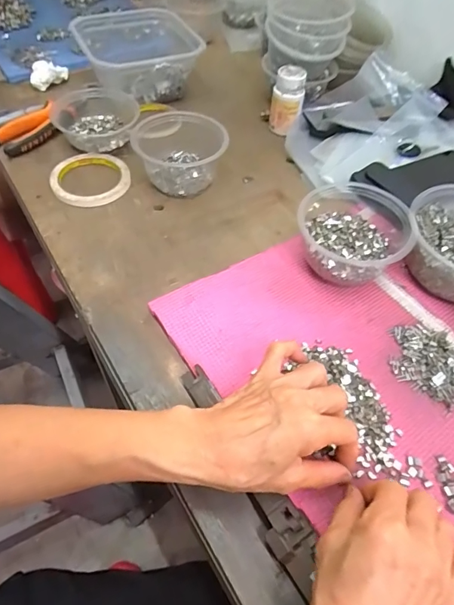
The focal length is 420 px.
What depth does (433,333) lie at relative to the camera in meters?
0.407

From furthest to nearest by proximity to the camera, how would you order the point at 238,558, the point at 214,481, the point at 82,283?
the point at 82,283, the point at 238,558, the point at 214,481

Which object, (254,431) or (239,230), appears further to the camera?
(239,230)

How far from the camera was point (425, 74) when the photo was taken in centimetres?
69.5

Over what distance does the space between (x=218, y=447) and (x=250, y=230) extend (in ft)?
0.942

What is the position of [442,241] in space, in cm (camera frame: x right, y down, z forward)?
(22.4, -6.4, 43.4)

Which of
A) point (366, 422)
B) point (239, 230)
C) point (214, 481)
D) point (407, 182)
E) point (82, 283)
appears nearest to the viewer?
point (214, 481)

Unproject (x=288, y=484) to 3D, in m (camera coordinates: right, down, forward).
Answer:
(0.043, 0.125, 0.288)

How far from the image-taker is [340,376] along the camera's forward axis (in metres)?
0.370

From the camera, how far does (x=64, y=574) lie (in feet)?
1.481

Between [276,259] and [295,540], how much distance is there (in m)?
0.276

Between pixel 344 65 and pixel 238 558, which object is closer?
pixel 238 558

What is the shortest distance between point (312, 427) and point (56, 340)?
819 mm

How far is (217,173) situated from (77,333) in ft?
2.492

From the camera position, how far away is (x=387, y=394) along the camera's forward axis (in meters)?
0.373

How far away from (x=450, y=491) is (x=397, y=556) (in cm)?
11.9

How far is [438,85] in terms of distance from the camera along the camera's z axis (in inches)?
25.25

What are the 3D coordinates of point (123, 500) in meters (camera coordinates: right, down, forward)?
(-0.211, 0.405, 0.855)

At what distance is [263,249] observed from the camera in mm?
477

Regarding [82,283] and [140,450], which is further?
[82,283]

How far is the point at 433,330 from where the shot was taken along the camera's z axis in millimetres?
411

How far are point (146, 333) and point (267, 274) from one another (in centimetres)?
14.3

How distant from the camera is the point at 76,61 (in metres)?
0.682
